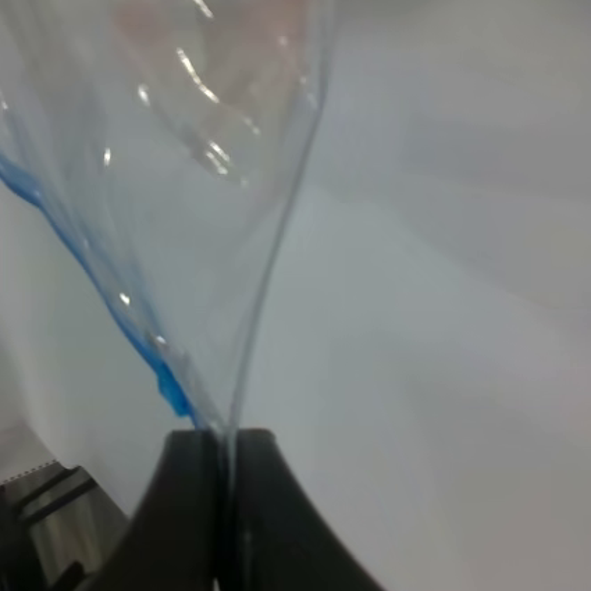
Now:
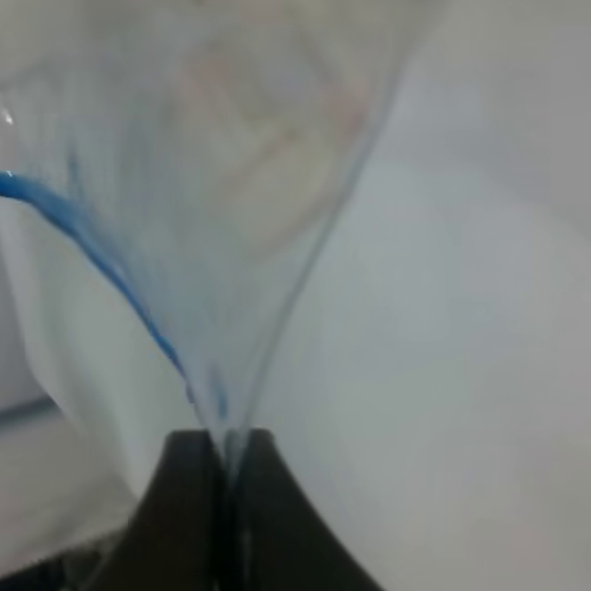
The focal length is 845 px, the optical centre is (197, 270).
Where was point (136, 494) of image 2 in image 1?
[42, 442]
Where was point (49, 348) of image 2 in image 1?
out of view
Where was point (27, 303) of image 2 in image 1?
out of view
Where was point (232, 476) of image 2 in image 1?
on the gripper
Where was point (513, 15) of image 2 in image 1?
out of view
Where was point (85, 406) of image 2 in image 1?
out of view
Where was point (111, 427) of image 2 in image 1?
[16, 375]
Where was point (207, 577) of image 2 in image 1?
on the gripper
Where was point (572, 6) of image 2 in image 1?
out of view
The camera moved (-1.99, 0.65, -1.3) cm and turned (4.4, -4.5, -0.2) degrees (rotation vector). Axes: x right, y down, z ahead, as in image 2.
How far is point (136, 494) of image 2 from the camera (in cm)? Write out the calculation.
In image 1: (42, 442)
Lens distortion: small
Without the rotation = (42, 442) rotated by (-4.4, 4.5, 0.2) degrees = (107, 508)
Disparity in x = 107 − 136 = -29 px
Pixels from centre = 107 − 197 = -90 px
Depth = (focal length × move right − pixels from centre × move ahead) ÷ disparity = (845 × (-1.99) − (-90) × (-1.3)) ÷ (-29) = (-1681.55 − 117) ÷ (-29) = -1798.55 ÷ (-29) = 62.0 cm
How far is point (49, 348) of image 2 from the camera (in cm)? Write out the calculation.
In image 1: out of view, so can't triangulate
Depth ≈ 74.8 cm
